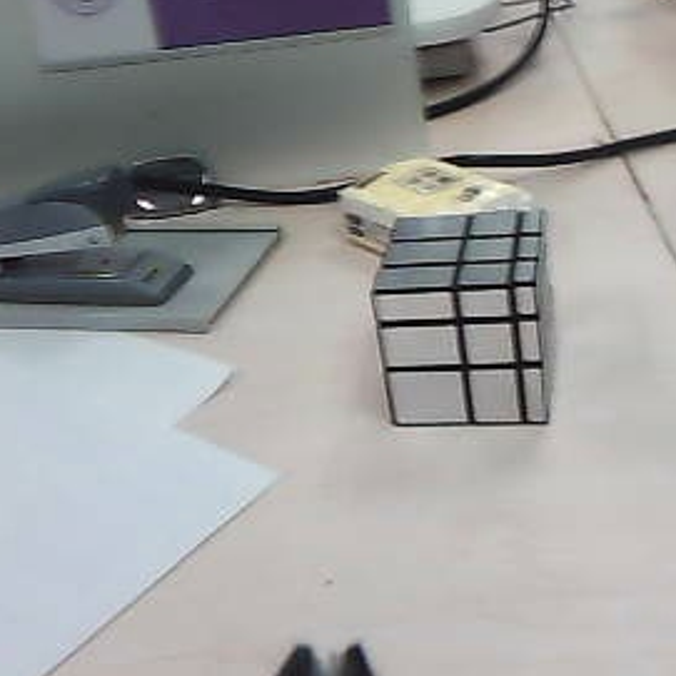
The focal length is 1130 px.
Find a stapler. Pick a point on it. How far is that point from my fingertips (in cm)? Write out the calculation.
Where the fingertips would meet: at (324, 662), depth ≈ 9.6 cm
Stapler: at (43, 248), depth ≈ 51.9 cm
Forward = object depth − fingertip depth = 51.9 − 9.6 = 42.3 cm
Right of the fingertips ≈ -16.8 cm
Down from the fingertips ≈ -2.5 cm
Total distance = √(forward² + right² + down²) = √(42.3² + (-16.8)² + (-2.5)²) = 45.6 cm
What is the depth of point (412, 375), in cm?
40.0
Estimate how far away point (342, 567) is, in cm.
35.0
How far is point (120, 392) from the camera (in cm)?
45.6
